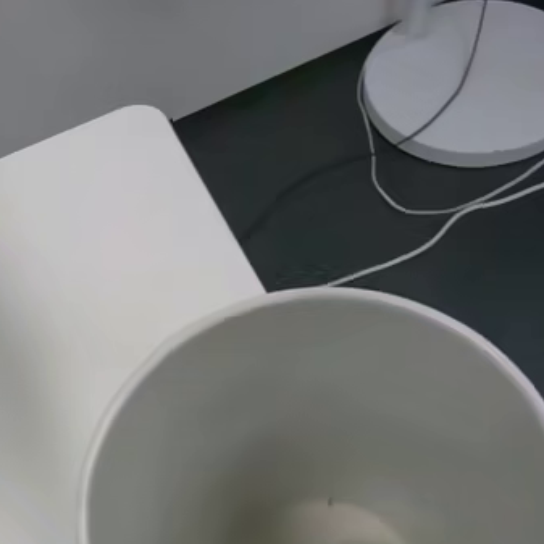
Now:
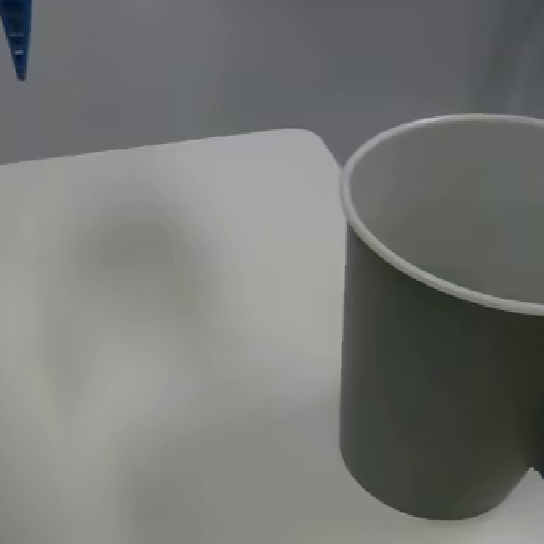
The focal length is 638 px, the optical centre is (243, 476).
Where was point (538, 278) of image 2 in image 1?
[403, 441]
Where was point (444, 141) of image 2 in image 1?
[230, 339]
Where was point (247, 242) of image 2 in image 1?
[90, 319]
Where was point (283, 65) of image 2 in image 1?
out of view
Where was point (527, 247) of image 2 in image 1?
[381, 411]
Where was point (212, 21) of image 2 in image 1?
out of view
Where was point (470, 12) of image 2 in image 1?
out of view
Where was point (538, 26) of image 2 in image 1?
out of view
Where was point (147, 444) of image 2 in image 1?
out of view
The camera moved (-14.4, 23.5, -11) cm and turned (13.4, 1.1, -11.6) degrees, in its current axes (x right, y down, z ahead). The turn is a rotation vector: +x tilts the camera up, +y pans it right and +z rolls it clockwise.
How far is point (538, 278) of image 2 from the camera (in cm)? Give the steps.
Same point in image 1: (403, 441)
Lens distortion: small
With the camera's turn undone = (403, 441) rotated by (-13.4, -1.1, 11.6) degrees = (382, 623)
Shift in y = 623 - 278 = 345 px
Pixels from centre = 623 - 476 = 147 px
Depth = (focal length * move down - pixels from centre * move ahead) / shift = (638 * 23.5 - 147 * (-11)) / 345 = (14993 - (-1617)) / 345 = 16610 / 345 = 48.1 cm
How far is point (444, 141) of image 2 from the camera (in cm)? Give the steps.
Same point in image 1: (230, 339)
Lens distortion: too large to triangulate
Estimated depth: about 43.0 cm
